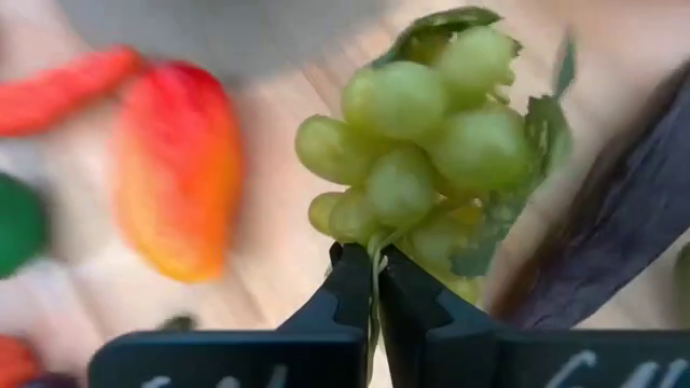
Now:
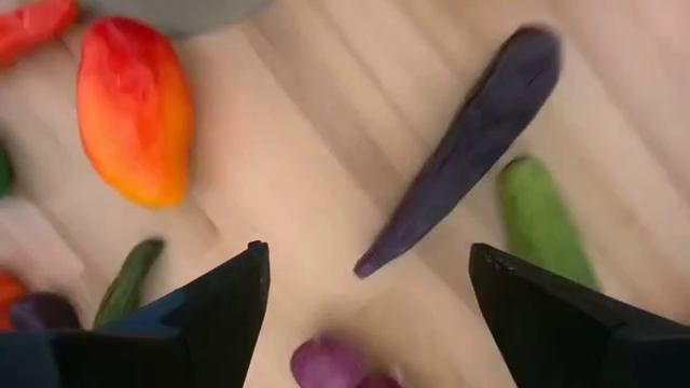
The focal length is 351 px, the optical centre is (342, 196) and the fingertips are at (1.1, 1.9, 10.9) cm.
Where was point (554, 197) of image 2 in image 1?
out of view
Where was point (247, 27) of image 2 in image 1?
[309, 73]
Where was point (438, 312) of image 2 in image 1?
out of view
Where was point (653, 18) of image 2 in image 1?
out of view
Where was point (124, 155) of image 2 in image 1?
[161, 218]
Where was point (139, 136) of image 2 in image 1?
[181, 197]
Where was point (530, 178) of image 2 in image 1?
out of view
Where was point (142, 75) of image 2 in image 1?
[192, 129]
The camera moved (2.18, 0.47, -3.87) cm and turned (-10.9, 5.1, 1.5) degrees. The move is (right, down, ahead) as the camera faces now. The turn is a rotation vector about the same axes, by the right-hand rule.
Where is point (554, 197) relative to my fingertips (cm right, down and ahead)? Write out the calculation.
Same point in image 1: out of view, so can't triangulate
Depth ≈ 18.0 cm
Right of the camera = (x − centre x) × depth / focal length = (554 − 342) × 18.0 / 351 = 10.9 cm
Down from the camera = (y − centre y) × depth / focal length = (197 − 196) × 18.0 / 351 = 0.1 cm
From the fingertips = (right, down, depth) − fingertips = (10.9, 0.1, 18.0) − (1.1, 1.9, 10.9) = (9.8, -1.8, 7.1) cm
Between the fingers? no
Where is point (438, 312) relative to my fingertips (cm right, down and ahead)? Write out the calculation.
Same point in image 1: out of view, so can't triangulate
Depth ≈ 24.1 cm
Right of the camera = (x − centre x) × depth / focal length = (438 − 342) × 24.1 / 351 = 6.6 cm
Down from the camera = (y − centre y) × depth / focal length = (312 − 196) × 24.1 / 351 = 8.0 cm
From the fingertips = (right, down, depth) − fingertips = (6.6, 8.0, 24.1) − (1.1, 1.9, 10.9) = (5.5, 6.1, 13.2) cm
Between the fingers? no
